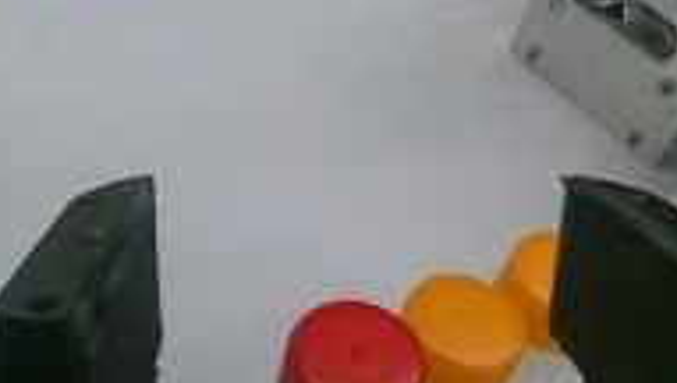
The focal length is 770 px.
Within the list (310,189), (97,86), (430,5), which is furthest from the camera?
(430,5)

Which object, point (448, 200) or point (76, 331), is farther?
point (448, 200)

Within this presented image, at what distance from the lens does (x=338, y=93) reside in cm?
36.9

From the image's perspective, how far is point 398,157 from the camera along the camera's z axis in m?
0.344

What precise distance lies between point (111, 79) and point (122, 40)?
0.102 ft

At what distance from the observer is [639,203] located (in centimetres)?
9.7

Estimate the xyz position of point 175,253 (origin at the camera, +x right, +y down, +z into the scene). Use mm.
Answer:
(-61, 23, 282)

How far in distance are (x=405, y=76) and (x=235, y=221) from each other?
13.5 cm

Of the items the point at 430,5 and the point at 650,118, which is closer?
the point at 650,118

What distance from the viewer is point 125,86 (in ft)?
1.138

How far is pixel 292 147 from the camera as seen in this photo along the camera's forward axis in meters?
0.337

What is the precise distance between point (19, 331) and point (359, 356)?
0.056m

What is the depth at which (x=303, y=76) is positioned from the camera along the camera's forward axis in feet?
1.230

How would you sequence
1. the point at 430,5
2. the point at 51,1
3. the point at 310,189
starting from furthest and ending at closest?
1. the point at 430,5
2. the point at 51,1
3. the point at 310,189

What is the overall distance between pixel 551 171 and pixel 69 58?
22.8cm

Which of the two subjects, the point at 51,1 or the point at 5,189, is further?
the point at 51,1

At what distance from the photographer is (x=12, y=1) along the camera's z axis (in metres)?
0.380

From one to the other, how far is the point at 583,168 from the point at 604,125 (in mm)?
36

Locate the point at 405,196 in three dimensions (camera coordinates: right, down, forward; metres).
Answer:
(0.027, 0.002, 0.326)

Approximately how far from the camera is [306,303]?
10.90 inches

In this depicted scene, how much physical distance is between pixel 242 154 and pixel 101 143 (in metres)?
0.060

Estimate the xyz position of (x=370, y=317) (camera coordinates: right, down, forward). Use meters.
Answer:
(0.005, 0.019, 0.117)

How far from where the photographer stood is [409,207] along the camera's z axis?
32.1 centimetres
